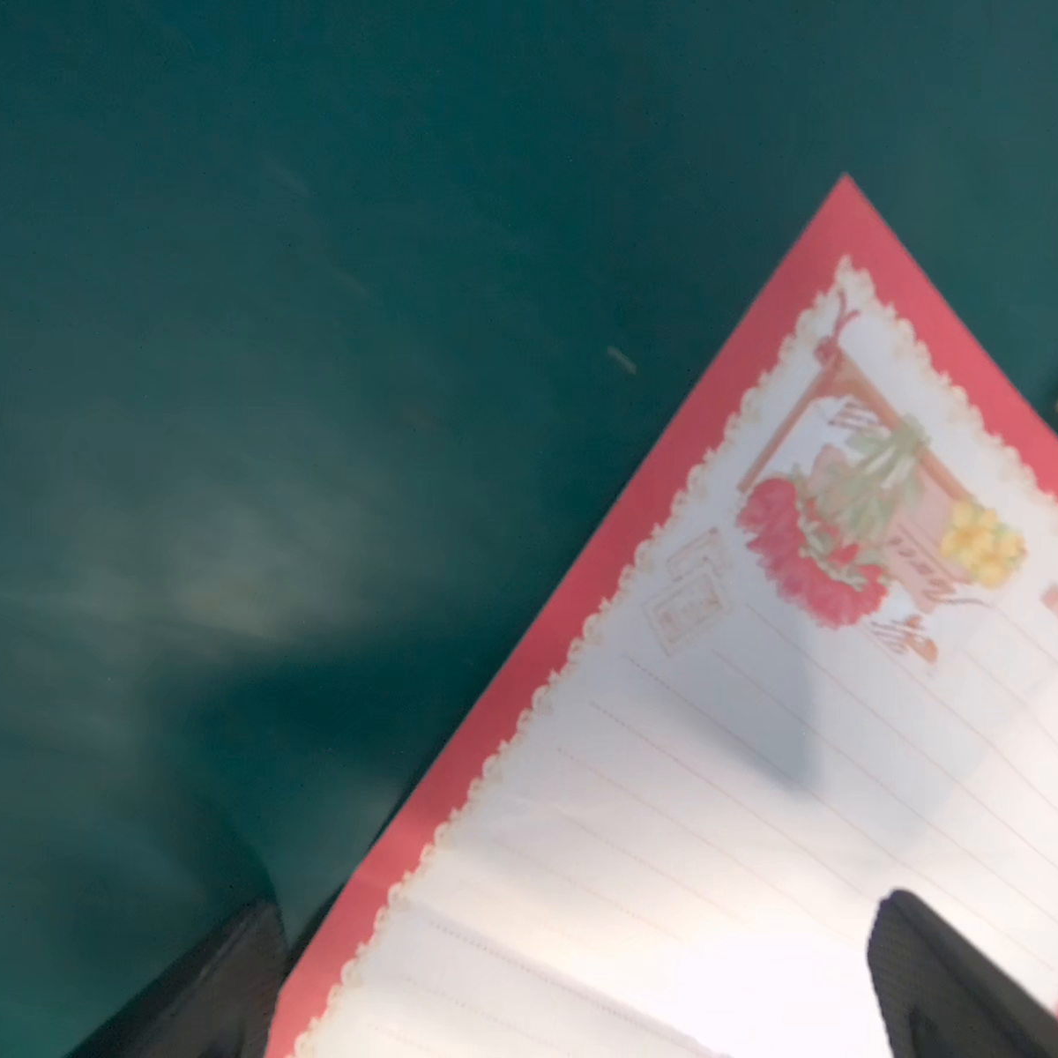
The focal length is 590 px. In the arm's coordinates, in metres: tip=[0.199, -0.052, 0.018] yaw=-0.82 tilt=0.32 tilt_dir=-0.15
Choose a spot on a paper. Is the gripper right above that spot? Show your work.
Paper: pixel (860, 674)
Spot straight below the gripper: (561, 849)
Offset right in the picture ≈ 0.056 m
Offset up in the picture ≈ 0.025 m
Picture right, in the arm's axes = (cos(yaw), sin(yaw)) = (cos(-0.82), sin(-0.82)) = (0.682, -0.731)
Picture up, in the arm's axes = (-sin(yaw), cos(yaw)) = (0.731, 0.682)
Move = offset right × picture right + offset up × picture up = 0.056 × (0.682, -0.731) + 0.025 × (0.731, 0.682) = (0.056, -0.024) m
New position = tip + move = (0.199, -0.052) + (0.056, -0.024) = (0.255, -0.076) m
Length of the move = √(0.056² + (-0.024)²) = 0.061 m
Lined up (within 0.02 m)? 0.061 ≥ 0.02, so no
